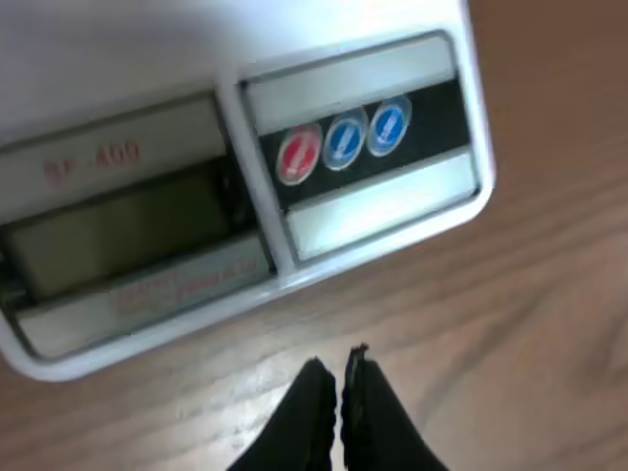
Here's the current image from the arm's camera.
1. Is the point at column 601, row 449 nearer to the camera than the point at column 376, row 75, or the other way round? Answer in a sentence.
It's the point at column 376, row 75.
2. Check whether the distance from the camera to the white rectangular kitchen scale @ column 224, row 196 is below 0.18 meters.
Yes.
3. From where the camera stands, is the point at column 207, row 433 or the point at column 22, row 21 closer? Answer in a sentence.
The point at column 22, row 21 is nearer the lens.
4. So how far away from us is the point at column 111, row 56 in this picture? Answer in a sentence.
I'd estimate 0.106 meters.
5. Taking 0.06 meters as the threshold, is the point at column 84, row 376 beyond it from the camera?
Yes.
6. Quick one: depth of the point at column 390, row 281? Tell me briefly.
About 0.152 meters.
7. Find the distance between the point at column 207, row 433 and the white rectangular kitchen scale @ column 224, row 196. Tell me briefly.
Around 0.080 meters.
